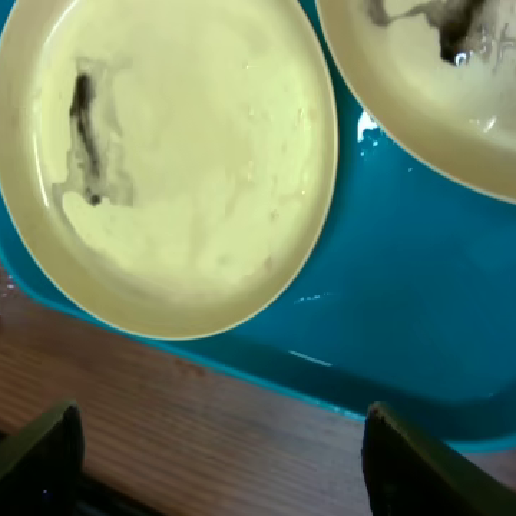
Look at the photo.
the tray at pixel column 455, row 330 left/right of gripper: Right.
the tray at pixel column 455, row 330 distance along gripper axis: 9.1 centimeters.
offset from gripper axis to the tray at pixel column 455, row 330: 9.7 centimeters to the right, 3.7 centimeters down.
